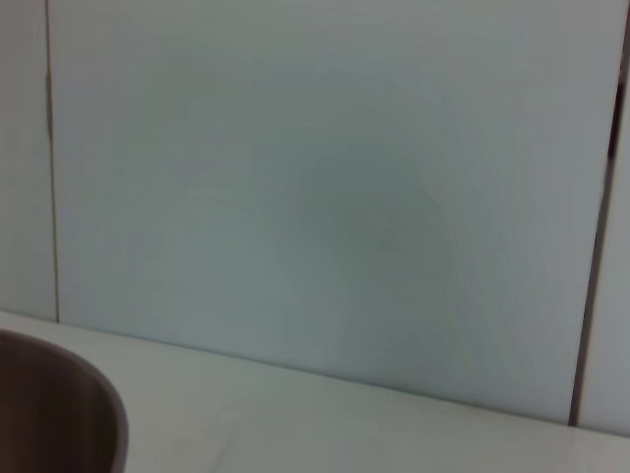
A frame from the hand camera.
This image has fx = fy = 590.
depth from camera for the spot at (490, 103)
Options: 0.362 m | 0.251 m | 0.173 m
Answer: 0.362 m
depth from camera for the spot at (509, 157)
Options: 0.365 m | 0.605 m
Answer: 0.365 m
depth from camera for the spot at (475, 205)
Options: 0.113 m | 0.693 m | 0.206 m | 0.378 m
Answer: 0.378 m
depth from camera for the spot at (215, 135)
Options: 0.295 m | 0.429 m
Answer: 0.429 m
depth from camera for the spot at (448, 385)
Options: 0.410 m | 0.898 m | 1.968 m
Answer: 0.410 m
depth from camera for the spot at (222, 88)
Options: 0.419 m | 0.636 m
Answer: 0.419 m
